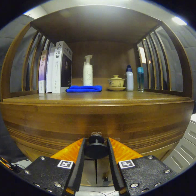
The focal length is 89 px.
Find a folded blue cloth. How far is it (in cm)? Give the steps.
Pixel: (84, 88)
Edge pixels: (67, 89), (102, 89)
Span in pixels = 102 - 67 = 35 px
True span ≈ 13.8 cm
Distance = focal length × true span / span in pixels = 89 × 13.8 / 35 = 35.1 cm
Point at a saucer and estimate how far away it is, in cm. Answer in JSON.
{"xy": [116, 89], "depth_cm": 37.4}
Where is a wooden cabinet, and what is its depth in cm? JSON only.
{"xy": [96, 122], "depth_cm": 14.4}
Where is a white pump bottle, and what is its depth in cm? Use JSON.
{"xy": [87, 71], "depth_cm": 37.0}
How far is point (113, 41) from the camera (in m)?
0.422
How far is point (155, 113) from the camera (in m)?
0.140
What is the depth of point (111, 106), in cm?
14.0
